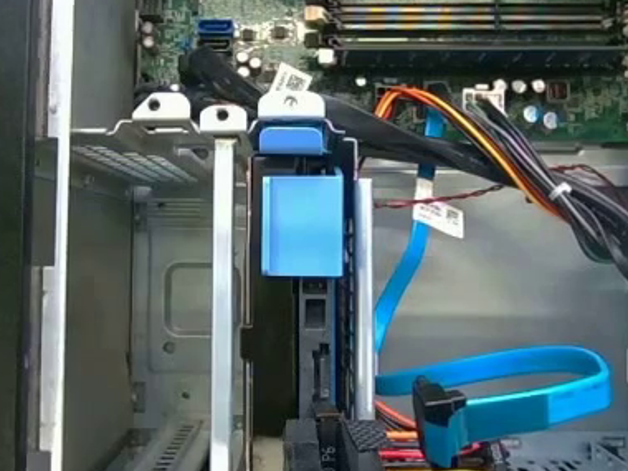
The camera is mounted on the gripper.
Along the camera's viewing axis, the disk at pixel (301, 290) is 0.174 m out.
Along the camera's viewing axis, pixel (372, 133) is 0.248 m out.
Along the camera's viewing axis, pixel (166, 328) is 0.321 m out.
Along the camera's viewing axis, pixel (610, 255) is 0.250 m out.
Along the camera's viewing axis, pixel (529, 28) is 0.305 m out.
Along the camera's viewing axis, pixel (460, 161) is 0.261 m out.
